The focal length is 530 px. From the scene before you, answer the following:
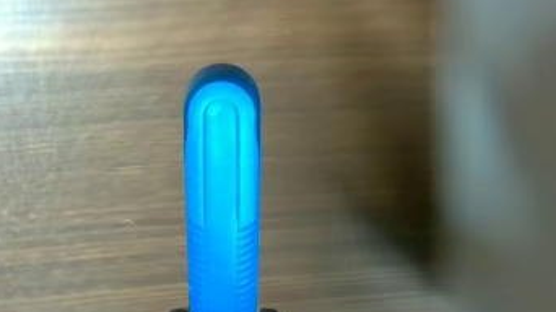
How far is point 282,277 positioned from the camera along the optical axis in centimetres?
19.8

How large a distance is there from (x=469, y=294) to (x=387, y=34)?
11.0 centimetres

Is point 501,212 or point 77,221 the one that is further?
point 501,212

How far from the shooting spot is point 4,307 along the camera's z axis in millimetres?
187

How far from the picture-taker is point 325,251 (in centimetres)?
19.6

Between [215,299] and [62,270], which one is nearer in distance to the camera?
[215,299]

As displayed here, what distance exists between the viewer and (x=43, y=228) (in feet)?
0.58

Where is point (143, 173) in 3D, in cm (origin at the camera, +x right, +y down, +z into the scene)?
(-4.5, 0.6, 17.4)

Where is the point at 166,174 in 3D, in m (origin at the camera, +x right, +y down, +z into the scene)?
(-0.038, 0.006, 0.176)

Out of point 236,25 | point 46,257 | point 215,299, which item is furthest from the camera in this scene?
point 46,257

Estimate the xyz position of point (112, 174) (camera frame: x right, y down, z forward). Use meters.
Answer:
(-0.055, 0.006, 0.173)

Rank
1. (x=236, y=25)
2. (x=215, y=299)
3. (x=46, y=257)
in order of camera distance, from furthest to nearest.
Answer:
(x=46, y=257) → (x=236, y=25) → (x=215, y=299)

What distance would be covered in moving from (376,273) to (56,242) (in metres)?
0.12

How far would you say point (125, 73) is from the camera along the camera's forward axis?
6.32 inches

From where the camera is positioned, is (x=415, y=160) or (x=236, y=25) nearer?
(x=236, y=25)

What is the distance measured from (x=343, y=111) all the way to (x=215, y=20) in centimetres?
5.1

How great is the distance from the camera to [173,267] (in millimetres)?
190

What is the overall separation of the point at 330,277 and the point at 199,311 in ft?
0.42

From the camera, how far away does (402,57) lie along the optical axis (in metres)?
0.17

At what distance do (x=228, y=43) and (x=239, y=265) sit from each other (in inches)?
3.92

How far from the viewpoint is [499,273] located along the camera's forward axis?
21.1 centimetres

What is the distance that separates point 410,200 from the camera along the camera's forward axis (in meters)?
0.19

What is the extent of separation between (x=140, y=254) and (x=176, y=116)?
5.4 centimetres
